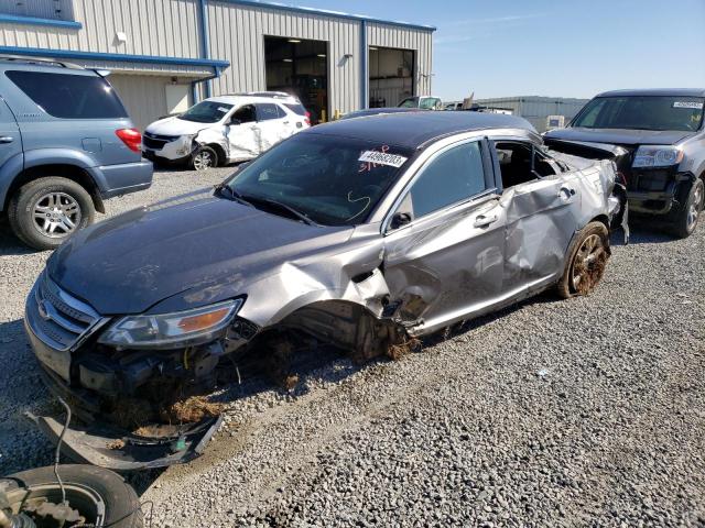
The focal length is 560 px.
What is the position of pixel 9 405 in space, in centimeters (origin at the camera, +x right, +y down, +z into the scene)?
(-200, 82, 326)

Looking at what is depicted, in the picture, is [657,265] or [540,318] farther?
[657,265]

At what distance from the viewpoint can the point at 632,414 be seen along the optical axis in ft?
11.0

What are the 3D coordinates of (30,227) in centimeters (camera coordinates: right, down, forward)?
(-356, -41, 620)

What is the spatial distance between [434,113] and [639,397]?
2718 millimetres

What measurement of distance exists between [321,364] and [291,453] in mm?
925

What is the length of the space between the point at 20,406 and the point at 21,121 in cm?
407

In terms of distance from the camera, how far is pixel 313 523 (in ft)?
8.10

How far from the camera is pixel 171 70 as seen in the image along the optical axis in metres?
18.7

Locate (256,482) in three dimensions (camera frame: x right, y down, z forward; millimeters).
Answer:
(-470, 1066, 2736)

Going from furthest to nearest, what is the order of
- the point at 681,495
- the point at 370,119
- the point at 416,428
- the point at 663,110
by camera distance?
the point at 663,110 → the point at 370,119 → the point at 416,428 → the point at 681,495

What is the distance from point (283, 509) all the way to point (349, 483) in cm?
35

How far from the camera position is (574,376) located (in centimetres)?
381

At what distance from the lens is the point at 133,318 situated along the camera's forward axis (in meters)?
2.66

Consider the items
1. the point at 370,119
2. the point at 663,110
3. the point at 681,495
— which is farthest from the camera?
the point at 663,110

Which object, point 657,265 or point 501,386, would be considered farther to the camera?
point 657,265

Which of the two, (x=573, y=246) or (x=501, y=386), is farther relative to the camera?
(x=573, y=246)

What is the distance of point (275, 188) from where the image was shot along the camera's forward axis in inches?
158

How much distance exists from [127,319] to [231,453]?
90 cm

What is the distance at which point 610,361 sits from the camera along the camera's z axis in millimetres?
4035

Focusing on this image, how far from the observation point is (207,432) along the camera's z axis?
2711mm

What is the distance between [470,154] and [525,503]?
96.8 inches

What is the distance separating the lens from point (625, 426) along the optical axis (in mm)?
3234
